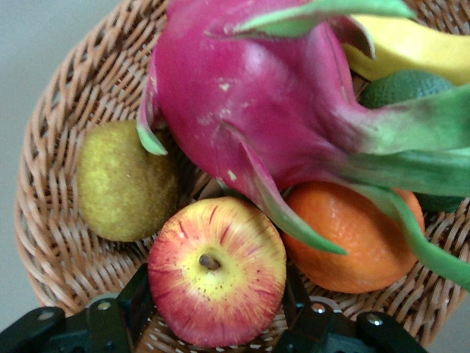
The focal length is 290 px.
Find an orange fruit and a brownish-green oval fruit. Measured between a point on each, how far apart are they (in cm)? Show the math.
Orange fruit: pixel (352, 239), depth ≈ 13.1 cm
Brownish-green oval fruit: pixel (125, 187), depth ≈ 14.0 cm
Difference across the image ≈ 11.1 cm
Depth difference = 14.0 - 13.1 = 0.9 cm
Distance = √(difference across the image² + depth difference²) = √(11.1² + 0.9²) = 11.1 cm
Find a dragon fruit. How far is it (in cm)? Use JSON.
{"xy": [249, 110], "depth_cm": 11.2}
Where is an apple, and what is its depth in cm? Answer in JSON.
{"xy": [217, 279], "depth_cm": 12.6}
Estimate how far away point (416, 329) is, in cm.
14.0
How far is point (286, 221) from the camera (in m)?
0.11
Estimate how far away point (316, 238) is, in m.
0.10
